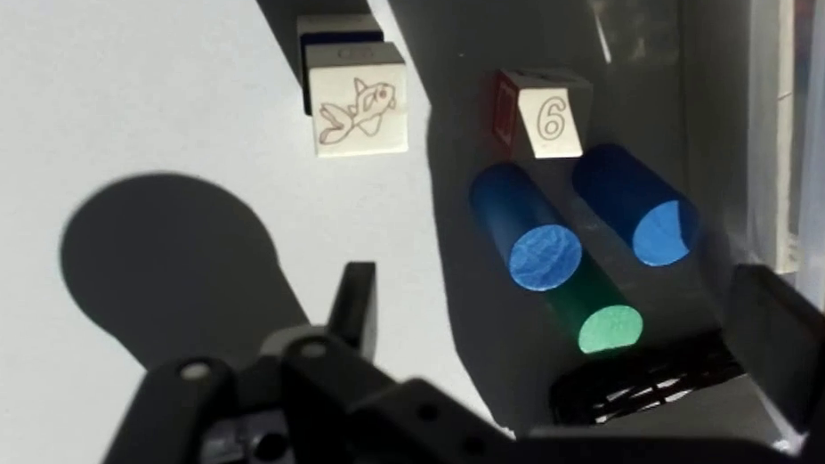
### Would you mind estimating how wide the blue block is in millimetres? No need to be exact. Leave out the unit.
27

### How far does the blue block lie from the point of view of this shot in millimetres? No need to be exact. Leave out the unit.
245

